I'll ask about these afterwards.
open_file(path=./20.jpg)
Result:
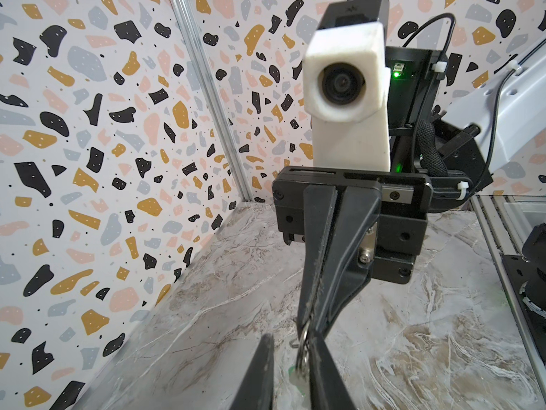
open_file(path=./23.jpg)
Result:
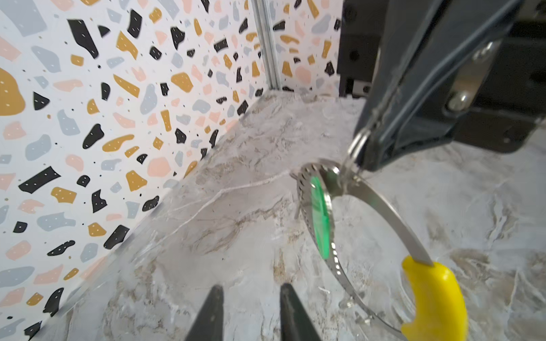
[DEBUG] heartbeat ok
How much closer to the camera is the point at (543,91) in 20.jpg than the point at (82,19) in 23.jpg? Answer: 175 mm.
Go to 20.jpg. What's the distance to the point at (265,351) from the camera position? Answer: Approximately 79 mm.
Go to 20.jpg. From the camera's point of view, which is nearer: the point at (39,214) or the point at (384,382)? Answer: The point at (384,382).
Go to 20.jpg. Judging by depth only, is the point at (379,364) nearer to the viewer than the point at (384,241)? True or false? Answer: False.
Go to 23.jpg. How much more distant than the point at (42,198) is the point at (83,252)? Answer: Approximately 79 mm.
